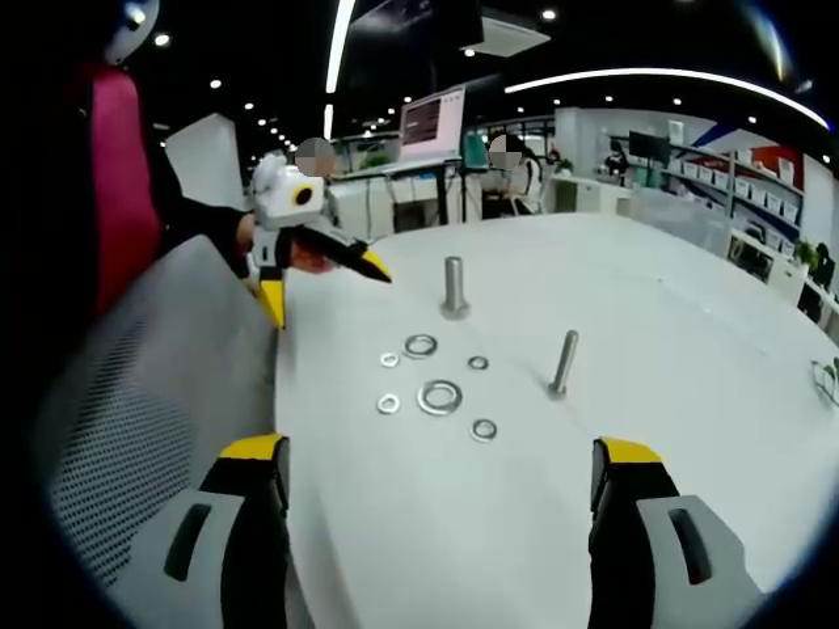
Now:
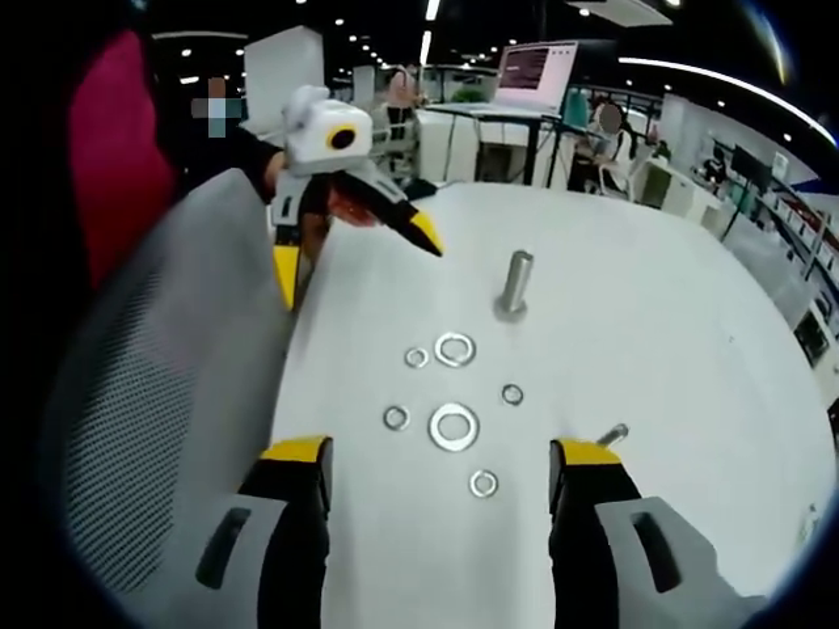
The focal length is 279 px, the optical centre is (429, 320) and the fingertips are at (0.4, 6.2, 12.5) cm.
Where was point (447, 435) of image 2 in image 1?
[435, 405]
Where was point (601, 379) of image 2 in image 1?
[548, 335]
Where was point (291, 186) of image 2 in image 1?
[265, 238]
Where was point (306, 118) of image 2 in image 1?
[272, 182]
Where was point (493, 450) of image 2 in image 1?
[479, 404]
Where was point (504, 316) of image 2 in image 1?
[452, 315]
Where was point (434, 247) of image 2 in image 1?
[384, 275]
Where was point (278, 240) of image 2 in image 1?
[262, 278]
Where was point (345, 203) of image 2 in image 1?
[304, 255]
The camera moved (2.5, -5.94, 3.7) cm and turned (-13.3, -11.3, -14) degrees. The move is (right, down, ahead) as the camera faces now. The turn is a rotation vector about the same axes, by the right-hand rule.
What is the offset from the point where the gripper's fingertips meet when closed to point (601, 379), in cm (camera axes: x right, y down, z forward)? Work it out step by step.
Match in image 1: (548, 335)
Lens distortion: too large to triangulate
Depth: about 21.0 cm
Right of the camera: about 15.2 cm
Down from the camera: about 5.2 cm
From the fingertips = (right, down, depth) - fingertips = (15.2, 5.2, 21.0) - (0.4, 6.2, 12.5) = (14.8, -1.0, 8.5) cm
Between the fingers? no
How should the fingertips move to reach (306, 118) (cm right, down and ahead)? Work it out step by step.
Match in image 1: (272, 182)
Lens distortion: large, but it has little effect on this depth
Without the rotation = (272, 182) rotated by (13.3, 11.3, 14) degrees = (366, 73)
Parallax in x = 366 - 306 = 60 px
Pixels from centre = 366 - 429 = -63 px
Depth = (focal length * move right - pixels from centre * move ahead) / parallax = (279 * 2.5 - (-63) * 3.7) / 60 = (697.5 - (-233.1)) / 60 = 930.6 / 60 = 15.5 cm
Right of the camera: about -9.4 cm
Down from the camera: about -15.5 cm
From the fingertips = (right, down, depth) - fingertips = (-9.4, -15.5, 15.5) - (0.4, 6.2, 12.5) = (-9.8, -21.7, 3.0) cm
Between the fingers? no
